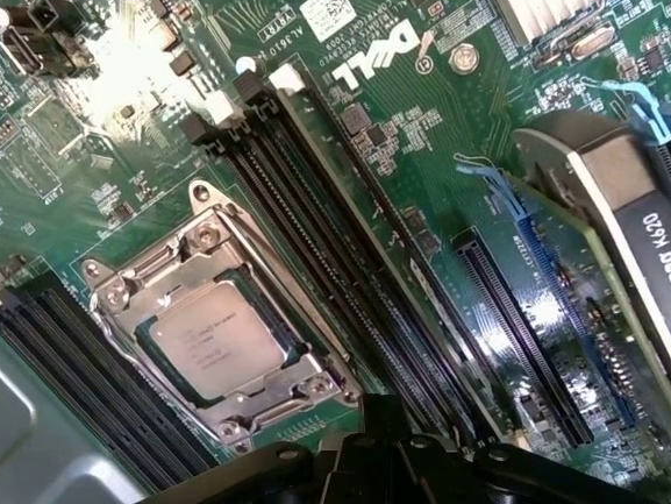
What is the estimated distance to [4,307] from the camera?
0.170m

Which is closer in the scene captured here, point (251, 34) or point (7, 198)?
point (251, 34)

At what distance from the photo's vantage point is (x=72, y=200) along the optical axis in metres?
0.168

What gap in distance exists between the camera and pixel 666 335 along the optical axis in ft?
0.262

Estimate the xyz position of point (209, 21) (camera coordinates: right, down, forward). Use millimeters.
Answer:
(-38, -70, 141)

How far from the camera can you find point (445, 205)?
14.9 cm

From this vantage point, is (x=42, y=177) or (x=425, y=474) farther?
(x=42, y=177)

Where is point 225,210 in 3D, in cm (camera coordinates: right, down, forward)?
(-3.7, -1.4, 15.7)

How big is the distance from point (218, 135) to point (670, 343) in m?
0.124

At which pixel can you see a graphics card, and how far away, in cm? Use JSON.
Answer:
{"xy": [659, 250], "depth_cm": 7.6}

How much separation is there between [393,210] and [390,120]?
0.093 feet

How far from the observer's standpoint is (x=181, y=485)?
87mm

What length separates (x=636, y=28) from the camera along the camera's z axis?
12.6 centimetres

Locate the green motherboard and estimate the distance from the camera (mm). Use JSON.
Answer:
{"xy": [438, 180], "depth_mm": 147}

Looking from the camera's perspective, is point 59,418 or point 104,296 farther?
point 59,418

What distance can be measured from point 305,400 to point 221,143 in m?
0.100

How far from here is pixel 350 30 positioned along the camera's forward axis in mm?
136

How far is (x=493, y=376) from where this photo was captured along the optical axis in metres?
0.165

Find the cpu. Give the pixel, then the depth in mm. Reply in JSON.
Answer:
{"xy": [215, 340], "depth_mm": 169}

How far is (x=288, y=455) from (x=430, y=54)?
115 mm
